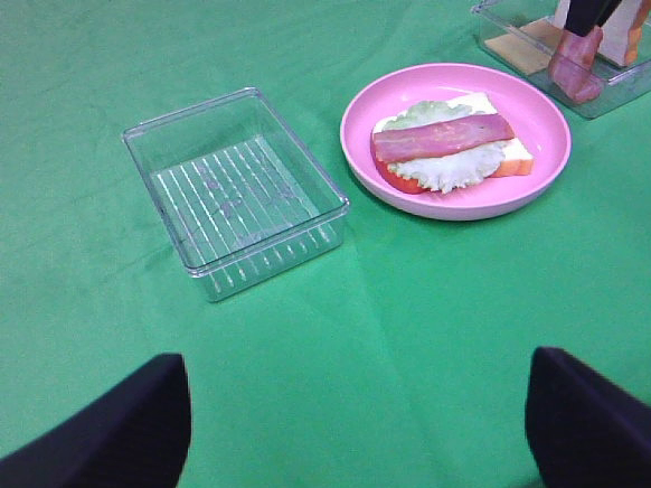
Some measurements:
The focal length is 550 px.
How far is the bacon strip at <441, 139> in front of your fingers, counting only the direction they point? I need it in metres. 0.40 metres
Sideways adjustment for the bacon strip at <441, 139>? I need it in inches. 3 inches right
